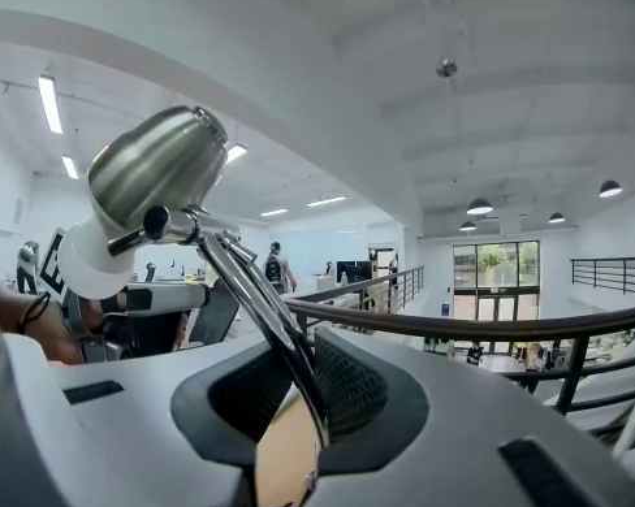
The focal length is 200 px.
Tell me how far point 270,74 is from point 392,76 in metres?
2.129

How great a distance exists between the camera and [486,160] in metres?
3.601

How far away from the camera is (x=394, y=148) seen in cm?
381.5

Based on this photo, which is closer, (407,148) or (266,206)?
(407,148)

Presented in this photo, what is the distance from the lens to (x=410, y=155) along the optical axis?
396.8 centimetres

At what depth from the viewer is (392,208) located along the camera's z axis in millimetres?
3536

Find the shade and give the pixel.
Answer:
[156,172]

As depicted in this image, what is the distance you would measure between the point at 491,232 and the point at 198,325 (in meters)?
8.507

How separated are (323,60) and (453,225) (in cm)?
705.8

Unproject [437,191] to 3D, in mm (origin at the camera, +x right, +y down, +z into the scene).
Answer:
(3821, -1896, 5500)

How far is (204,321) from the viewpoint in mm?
1516

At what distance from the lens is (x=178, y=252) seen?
540.6 cm

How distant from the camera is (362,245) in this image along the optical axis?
229.28 inches

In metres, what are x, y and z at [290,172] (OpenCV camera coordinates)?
(-0.731, -2.245, 5.107)

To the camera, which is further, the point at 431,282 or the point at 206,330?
the point at 431,282

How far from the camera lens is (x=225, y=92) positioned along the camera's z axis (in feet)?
2.733

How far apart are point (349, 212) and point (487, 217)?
4718 millimetres

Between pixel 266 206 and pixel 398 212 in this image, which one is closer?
pixel 398 212
